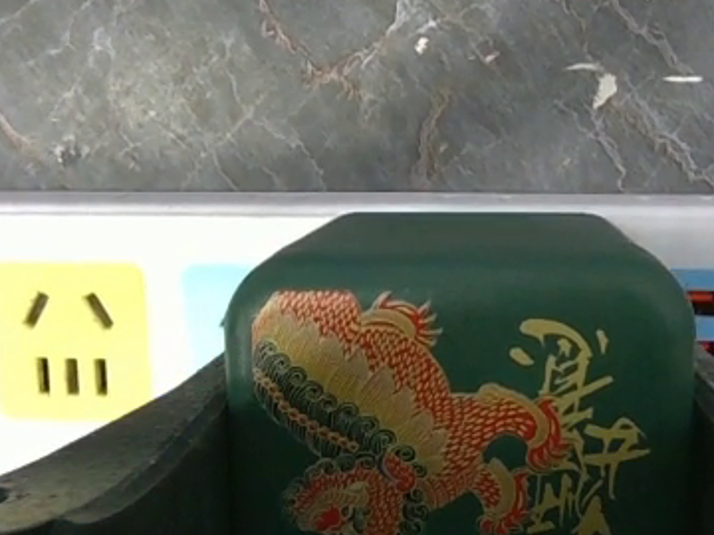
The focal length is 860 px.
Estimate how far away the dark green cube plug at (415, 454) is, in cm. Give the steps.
Real size ≈ 5.4 cm
Endpoints: (231, 454), (687, 454)
Size in the image = 687 − 231 = 456 px
Depth = focal length × real size / size in the image = 860 × 5.4 / 456 = 10.2 cm
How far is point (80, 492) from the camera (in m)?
0.077
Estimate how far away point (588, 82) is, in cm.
19.2
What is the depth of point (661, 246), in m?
0.166
